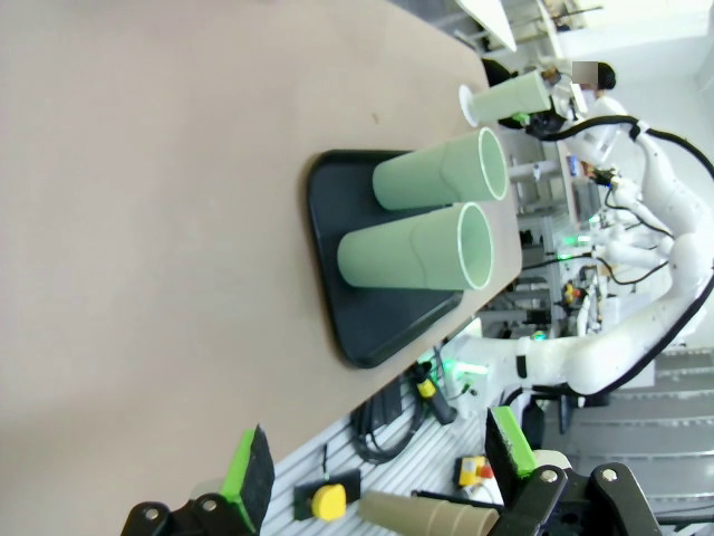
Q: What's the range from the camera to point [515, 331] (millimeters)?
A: 2711 mm
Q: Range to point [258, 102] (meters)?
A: 0.388 m
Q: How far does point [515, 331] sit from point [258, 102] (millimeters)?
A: 2690 mm
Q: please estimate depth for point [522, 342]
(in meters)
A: 0.901 m
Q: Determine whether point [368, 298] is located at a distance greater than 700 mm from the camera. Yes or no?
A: No
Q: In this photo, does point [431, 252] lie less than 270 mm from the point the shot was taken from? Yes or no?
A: No
